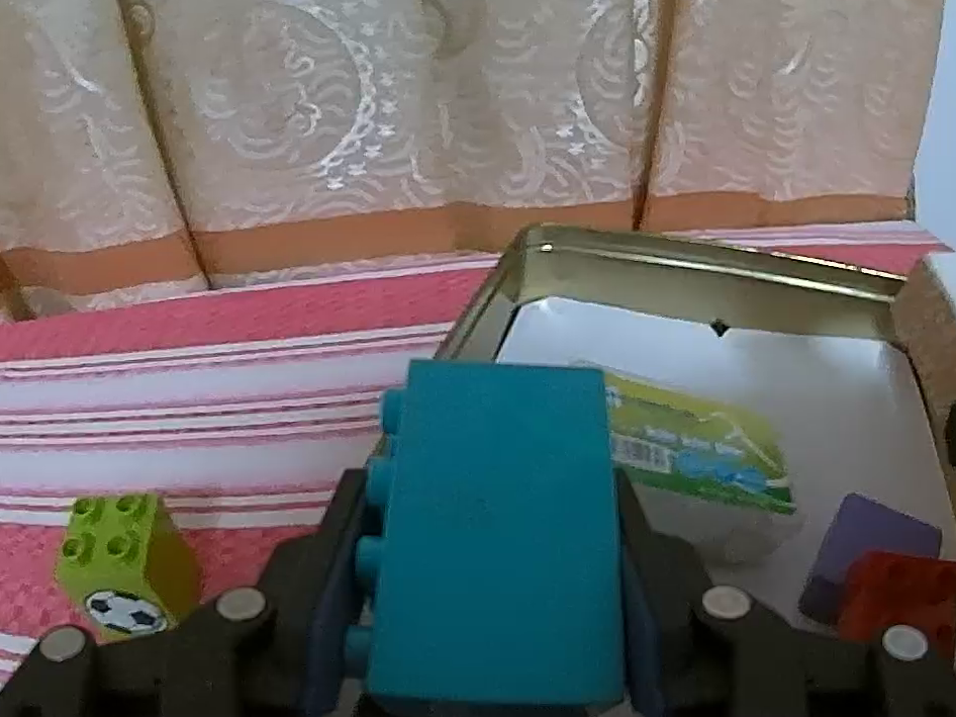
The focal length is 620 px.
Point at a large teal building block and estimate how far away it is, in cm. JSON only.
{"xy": [491, 572], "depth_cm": 9.0}
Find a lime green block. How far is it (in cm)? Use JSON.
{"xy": [126, 567], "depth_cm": 14.1}
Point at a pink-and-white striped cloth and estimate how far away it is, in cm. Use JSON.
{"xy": [172, 385], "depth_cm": 26.8}
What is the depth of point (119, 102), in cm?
27.1
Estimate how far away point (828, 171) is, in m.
0.388
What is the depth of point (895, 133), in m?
0.371
